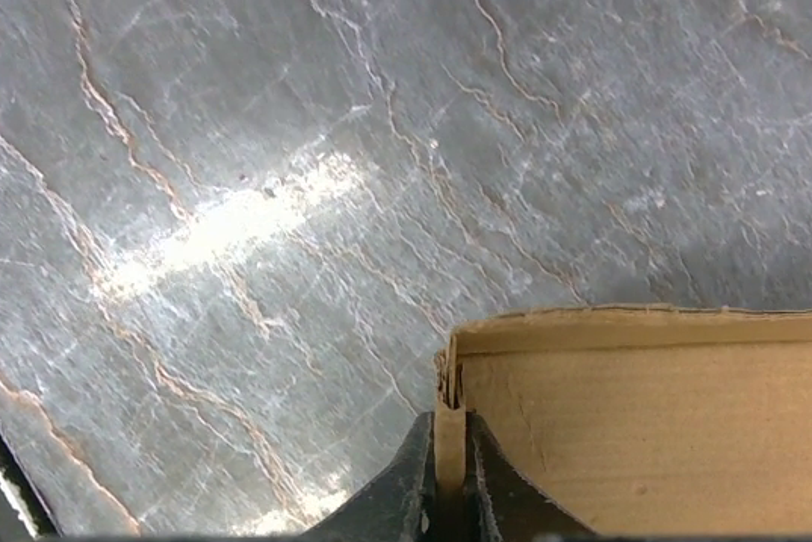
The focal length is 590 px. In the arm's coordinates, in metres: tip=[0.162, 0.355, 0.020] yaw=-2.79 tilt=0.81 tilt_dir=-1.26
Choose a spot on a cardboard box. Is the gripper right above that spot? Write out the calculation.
Cardboard box: at (661, 420)
Going straight down, the gripper lands at: (448, 422)
Gap right in the picture ≈ 0.065 m
Gap up in the picture ≈ -0.004 m
Picture right, in the arm's axes = (cos(yaw), sin(yaw)) = (cos(-2.79), sin(-2.79)) = (-0.939, -0.344)
Picture up, in the arm's axes = (-sin(yaw), cos(yaw)) = (0.344, -0.939)
Move = gap right × picture right + gap up × picture up = 0.065 × (-0.939, -0.344) + (-0.004) × (0.344, -0.939) = (-0.062, -0.019) m
Target = tip + move = (0.162, 0.355) + (-0.062, -0.019) = (0.100, 0.336) m
Length of the move = √((-0.062)² + (-0.019)²) = 0.065 m
Lined up (within 0.02 m)? 0.065 ≥ 0.02, so no
